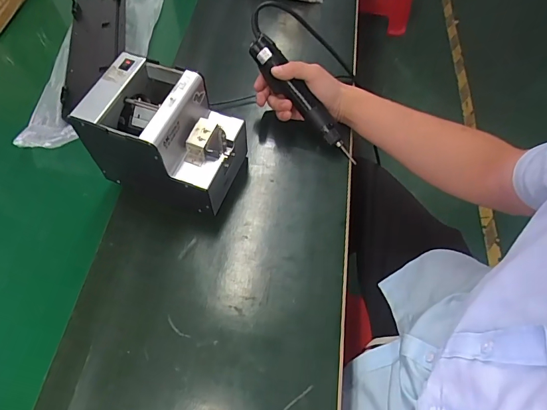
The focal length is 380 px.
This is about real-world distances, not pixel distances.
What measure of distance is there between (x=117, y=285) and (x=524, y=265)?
0.448 meters

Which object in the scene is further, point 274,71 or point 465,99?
point 465,99

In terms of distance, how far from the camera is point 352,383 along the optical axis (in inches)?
22.03

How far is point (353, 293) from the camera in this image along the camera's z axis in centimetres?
72.2

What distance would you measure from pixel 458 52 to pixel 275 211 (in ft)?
5.394

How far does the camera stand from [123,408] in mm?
423

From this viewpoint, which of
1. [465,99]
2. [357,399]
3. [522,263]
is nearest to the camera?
[522,263]

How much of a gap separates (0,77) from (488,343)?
38.10 inches

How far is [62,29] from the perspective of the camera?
903mm

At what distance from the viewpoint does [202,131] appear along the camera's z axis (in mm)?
487

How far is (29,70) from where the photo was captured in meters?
0.839

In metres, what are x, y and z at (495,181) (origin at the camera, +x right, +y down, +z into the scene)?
(0.301, -0.032, 0.533)

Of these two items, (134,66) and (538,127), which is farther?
(538,127)

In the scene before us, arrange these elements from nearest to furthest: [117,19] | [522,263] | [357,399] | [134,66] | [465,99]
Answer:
[522,263] → [134,66] → [357,399] → [117,19] → [465,99]

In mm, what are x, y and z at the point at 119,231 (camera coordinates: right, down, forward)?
(-216, 37, 523)

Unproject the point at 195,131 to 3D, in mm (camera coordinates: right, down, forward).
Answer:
(-101, -96, 487)

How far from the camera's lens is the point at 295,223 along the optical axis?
21.28 inches

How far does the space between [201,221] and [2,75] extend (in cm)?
61.5

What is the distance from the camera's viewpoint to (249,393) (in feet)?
1.418

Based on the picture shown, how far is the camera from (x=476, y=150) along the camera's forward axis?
0.537 metres

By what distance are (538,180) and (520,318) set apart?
0.164 metres

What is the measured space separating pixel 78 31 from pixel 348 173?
0.600 metres
